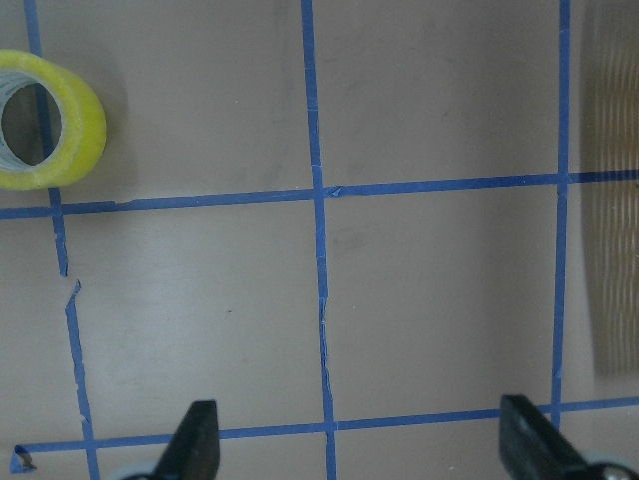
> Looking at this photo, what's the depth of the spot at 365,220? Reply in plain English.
The depth of the spot at 365,220 is 17.6 inches.
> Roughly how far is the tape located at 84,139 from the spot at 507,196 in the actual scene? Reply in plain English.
The real-world distance between the tape located at 84,139 and the spot at 507,196 is approximately 15.1 inches.
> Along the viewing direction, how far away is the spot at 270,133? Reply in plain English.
The spot at 270,133 is at a depth of 16.9 inches.
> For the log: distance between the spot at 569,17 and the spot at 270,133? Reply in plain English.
The spot at 569,17 and the spot at 270,133 sit about 11.7 inches from each other.
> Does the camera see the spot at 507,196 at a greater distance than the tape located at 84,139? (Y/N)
Y
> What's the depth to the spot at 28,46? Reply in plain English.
The camera sees the spot at 28,46 at a depth of 16.1 inches.
